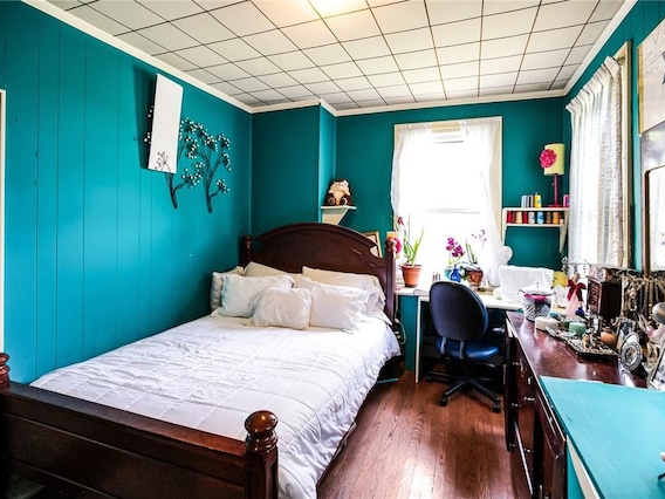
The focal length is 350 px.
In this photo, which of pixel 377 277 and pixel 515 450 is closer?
pixel 515 450

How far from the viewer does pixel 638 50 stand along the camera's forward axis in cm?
171

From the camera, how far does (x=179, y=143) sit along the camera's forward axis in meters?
2.88

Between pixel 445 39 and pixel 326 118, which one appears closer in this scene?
pixel 445 39

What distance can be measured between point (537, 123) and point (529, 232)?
100cm

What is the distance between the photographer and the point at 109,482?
136 centimetres

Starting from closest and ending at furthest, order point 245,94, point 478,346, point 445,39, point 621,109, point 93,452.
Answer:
point 93,452, point 621,109, point 445,39, point 478,346, point 245,94

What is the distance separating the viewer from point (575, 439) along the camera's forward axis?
820 mm

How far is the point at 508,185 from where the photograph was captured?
10.8ft

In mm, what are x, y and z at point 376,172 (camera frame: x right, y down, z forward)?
(469, -816, 3737)

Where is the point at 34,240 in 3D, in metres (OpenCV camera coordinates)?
(-1.62, -0.05, 1.95)

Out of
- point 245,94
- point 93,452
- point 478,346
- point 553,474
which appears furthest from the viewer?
point 245,94

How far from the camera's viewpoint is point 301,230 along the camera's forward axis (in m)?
3.48

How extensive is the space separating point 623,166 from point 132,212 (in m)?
3.05

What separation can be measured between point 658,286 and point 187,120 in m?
3.18

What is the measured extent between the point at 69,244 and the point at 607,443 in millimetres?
2609

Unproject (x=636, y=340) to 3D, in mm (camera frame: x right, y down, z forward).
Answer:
(1187, 354, 1352)

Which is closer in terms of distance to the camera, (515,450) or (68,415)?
(68,415)

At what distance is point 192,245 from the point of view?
10.2 ft

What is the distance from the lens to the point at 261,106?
3.71 meters

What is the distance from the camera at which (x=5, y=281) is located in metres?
1.82

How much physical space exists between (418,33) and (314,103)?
1.50 m

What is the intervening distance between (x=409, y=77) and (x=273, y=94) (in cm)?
128
